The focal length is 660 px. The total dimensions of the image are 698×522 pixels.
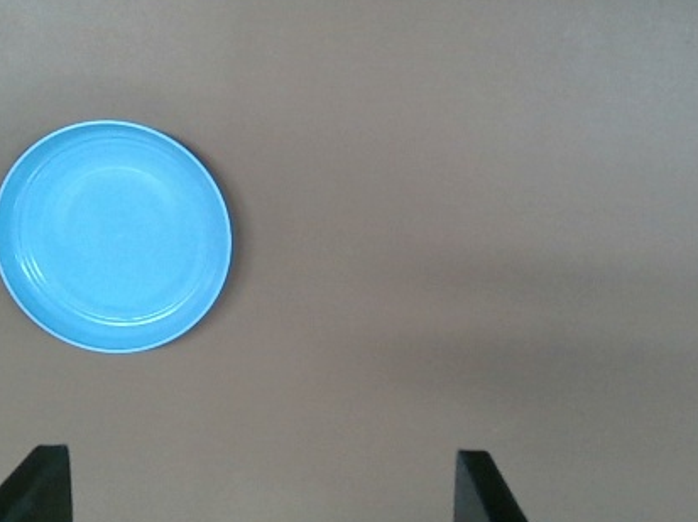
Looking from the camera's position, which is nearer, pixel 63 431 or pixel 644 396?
pixel 63 431

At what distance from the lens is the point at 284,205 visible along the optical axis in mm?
568

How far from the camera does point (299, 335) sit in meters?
0.595

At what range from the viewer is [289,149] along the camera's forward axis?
21.95 inches

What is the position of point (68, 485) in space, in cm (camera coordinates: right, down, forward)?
(-6.7, 5.3, 15.4)

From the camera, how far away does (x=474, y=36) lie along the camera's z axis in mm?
550

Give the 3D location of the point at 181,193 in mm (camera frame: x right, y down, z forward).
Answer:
(-143, -58, 551)

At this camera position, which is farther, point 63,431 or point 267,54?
point 63,431

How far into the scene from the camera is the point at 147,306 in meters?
0.569

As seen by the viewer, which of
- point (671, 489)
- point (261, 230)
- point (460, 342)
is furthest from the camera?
point (671, 489)

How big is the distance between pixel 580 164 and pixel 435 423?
27.0 cm

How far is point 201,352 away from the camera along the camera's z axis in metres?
0.591

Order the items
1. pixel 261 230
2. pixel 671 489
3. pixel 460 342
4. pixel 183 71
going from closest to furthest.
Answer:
pixel 183 71 → pixel 261 230 → pixel 460 342 → pixel 671 489

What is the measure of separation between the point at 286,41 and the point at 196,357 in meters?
0.290

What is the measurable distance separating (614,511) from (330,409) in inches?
11.69

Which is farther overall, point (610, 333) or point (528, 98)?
point (610, 333)

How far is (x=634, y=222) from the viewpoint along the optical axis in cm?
60.0

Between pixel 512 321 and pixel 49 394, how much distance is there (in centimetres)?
42.7

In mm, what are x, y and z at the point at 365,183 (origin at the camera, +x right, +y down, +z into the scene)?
(14, -68, 570)

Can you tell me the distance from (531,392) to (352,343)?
17.5 cm

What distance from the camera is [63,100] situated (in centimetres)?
53.1

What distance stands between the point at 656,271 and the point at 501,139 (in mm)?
191

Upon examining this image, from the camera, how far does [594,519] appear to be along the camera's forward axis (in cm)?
65.9
